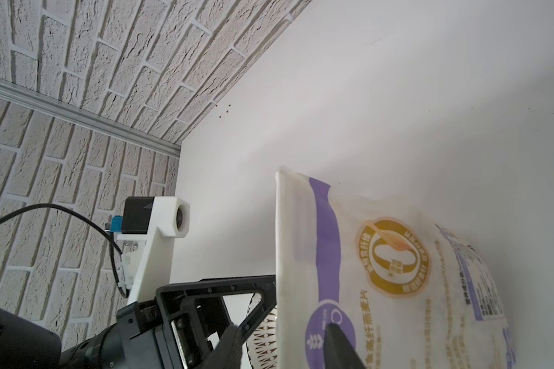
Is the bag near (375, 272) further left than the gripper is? no
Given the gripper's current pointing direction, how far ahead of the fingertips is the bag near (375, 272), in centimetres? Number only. 4.0
